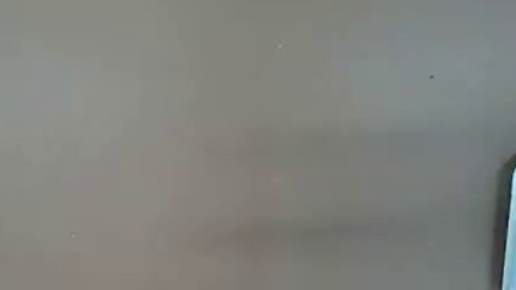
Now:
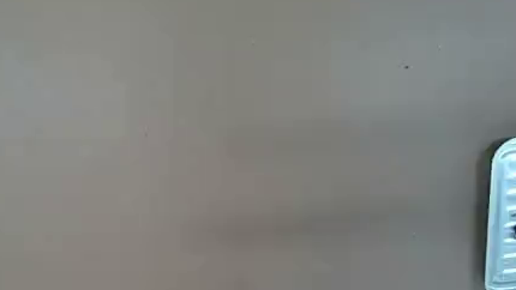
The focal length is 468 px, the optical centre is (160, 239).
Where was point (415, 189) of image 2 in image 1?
[435, 199]
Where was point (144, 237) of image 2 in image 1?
[162, 238]
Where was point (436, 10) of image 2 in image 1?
[462, 21]
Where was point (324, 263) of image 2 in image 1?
[341, 269]
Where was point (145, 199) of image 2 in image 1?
[165, 200]
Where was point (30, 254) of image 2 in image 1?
[48, 251]
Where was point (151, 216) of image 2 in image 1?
[171, 217]
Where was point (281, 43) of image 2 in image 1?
[307, 50]
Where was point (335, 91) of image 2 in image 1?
[358, 99]
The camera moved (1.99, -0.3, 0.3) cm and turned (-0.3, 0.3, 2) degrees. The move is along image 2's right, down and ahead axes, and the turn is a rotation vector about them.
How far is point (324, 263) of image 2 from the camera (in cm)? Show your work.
Match in image 1: (341, 269)
Lens distortion: small
Corrected for the turn = (341, 269) rotated by (0.3, -0.3, -2) degrees = (339, 260)
Parallax in x = 339 - 324 = 15 px
Pixels from centre = 339 - 160 = 179 px
Depth = (focal length * move right - pixels from centre * move ahead) / parallax = (468 * 1.99 - 179 * 0.3) / 15 = (931.32 - 53.7) / 15 = 877.62 / 15 = 58.5 cm
